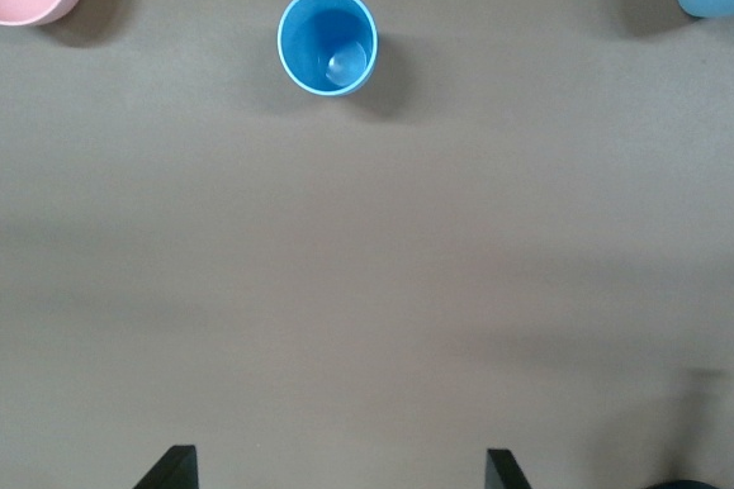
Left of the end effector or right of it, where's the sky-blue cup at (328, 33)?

For the sky-blue cup at (328, 33), it's left.

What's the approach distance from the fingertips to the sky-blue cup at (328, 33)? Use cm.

About 33 centimetres along the axis.

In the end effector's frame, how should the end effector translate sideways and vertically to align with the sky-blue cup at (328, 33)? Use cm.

It's 3 centimetres to the left and 26 centimetres up.

